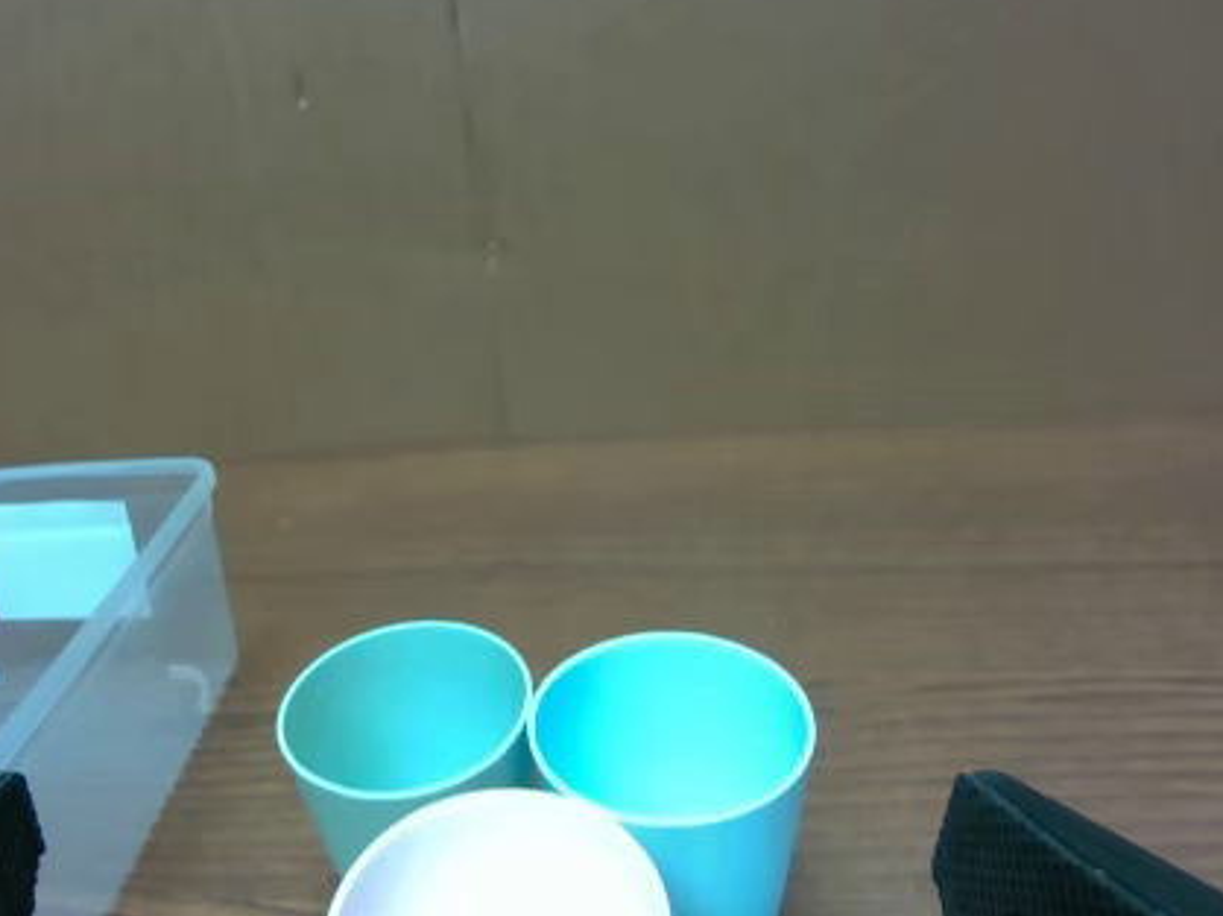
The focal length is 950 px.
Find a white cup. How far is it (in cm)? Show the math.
Location: (498, 908)
Edges: (335, 899), (665, 899)
Size in the image = 665 - 335 = 330 px
Real size ≈ 7.4 cm
Distance = focal length · real size / size in the image = 950 · 7.4 / 330 = 21.3 cm
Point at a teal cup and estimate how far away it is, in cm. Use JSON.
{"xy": [674, 733], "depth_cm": 29.6}
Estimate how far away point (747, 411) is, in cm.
59.9
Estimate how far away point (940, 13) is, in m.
0.485
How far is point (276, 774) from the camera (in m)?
0.383
